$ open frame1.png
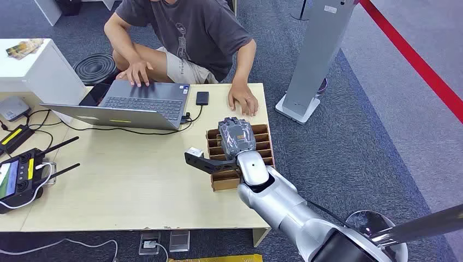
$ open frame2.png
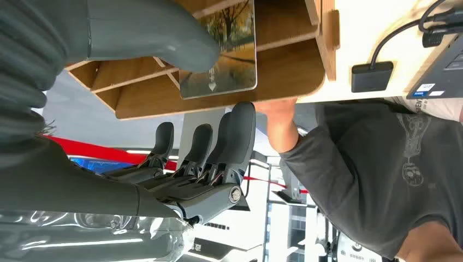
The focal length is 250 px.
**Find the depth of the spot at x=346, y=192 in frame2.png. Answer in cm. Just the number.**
48.1

